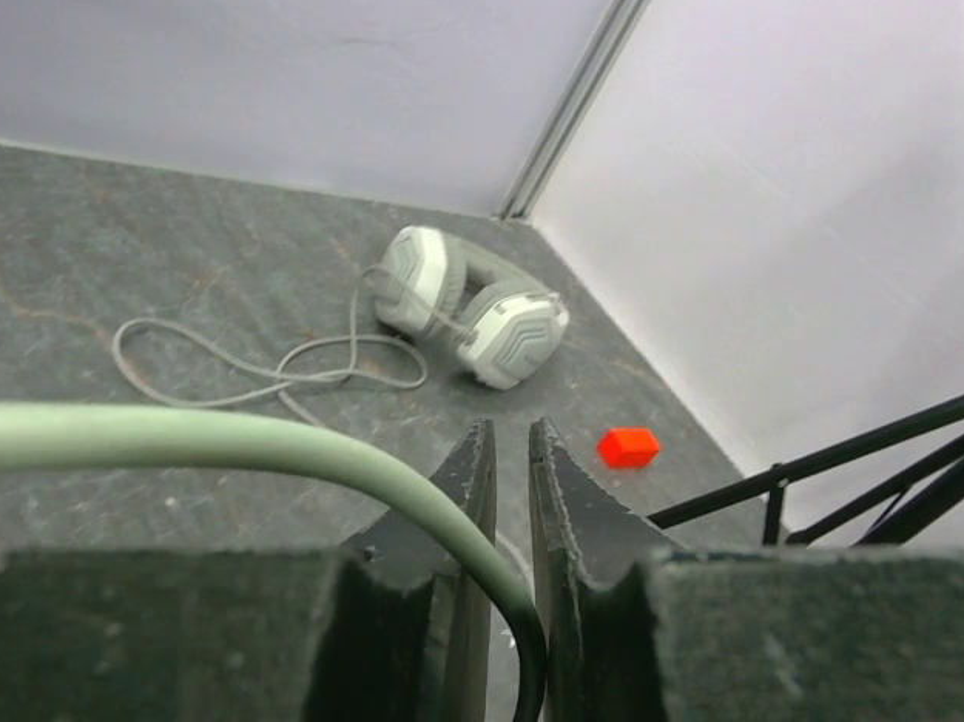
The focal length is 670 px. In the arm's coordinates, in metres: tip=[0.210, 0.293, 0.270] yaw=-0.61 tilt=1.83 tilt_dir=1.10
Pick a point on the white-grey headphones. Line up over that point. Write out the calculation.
White-grey headphones: pixel (511, 324)
Where the gripper would land: below the image
Offset right in the image ≈ 0.080 m
Offset up in the image ≈ 0.344 m
Image right, in the arm's axes = (cos(yaw), sin(yaw)) = (cos(-0.61), sin(-0.61)) = (0.820, -0.573)
Image up, in the arm's axes = (-sin(yaw), cos(yaw)) = (0.573, 0.820)
Move = offset right * image right + offset up * image up = 0.080 * (0.820, -0.573) + 0.344 * (0.573, 0.820) = (0.263, 0.236) m
Goal = tip + move = (0.210, 0.293) + (0.263, 0.236) = (0.473, 0.529) m
Distance to move = sqrt(0.263^2 + 0.236^2) = 0.353 m
Lined up before moving (within 0.02 m)? 0.353 >= 0.02, so no
